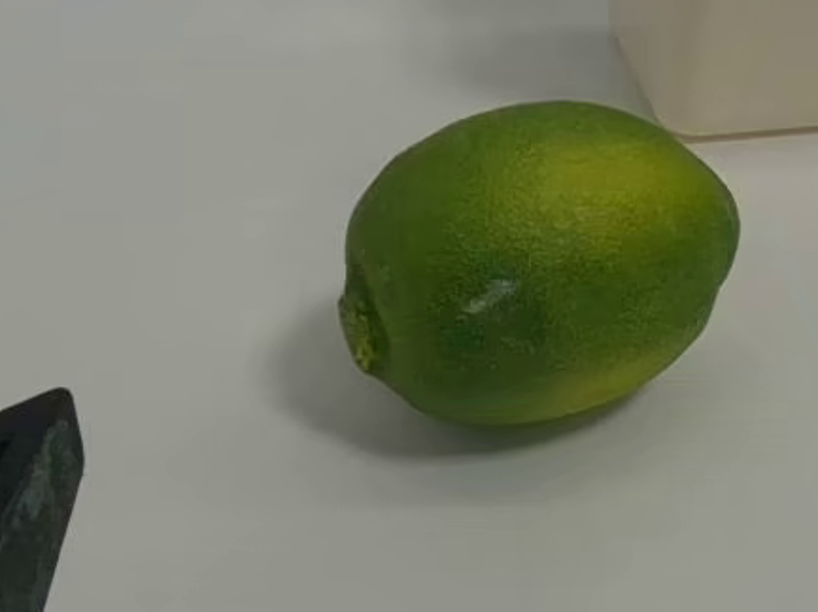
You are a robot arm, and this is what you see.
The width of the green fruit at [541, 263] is 8.4 centimeters.
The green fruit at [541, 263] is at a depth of 24.6 centimeters.
